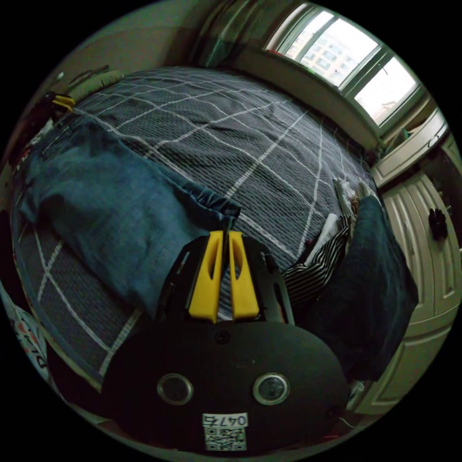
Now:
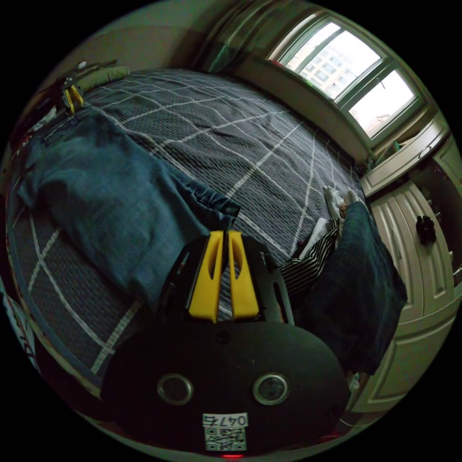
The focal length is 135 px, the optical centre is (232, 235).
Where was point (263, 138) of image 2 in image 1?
[265, 130]
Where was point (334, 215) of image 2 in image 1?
[345, 211]
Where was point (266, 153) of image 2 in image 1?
[270, 145]
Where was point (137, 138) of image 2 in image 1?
[131, 142]
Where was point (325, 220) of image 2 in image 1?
[335, 216]
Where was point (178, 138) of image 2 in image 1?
[173, 138]
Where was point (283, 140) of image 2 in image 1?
[288, 131]
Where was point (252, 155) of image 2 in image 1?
[254, 149]
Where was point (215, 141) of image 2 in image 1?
[214, 137]
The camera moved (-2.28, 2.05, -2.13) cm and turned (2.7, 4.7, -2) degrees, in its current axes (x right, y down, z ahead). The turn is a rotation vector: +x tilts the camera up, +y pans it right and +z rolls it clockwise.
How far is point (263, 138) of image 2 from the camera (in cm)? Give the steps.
Match in image 1: (265, 130)
Lens distortion: too large to triangulate
Depth by eye ≈ 56.8 cm
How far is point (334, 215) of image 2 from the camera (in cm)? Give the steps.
Match in image 1: (345, 211)
Lens distortion: too large to triangulate
Depth by eye ≈ 52.4 cm
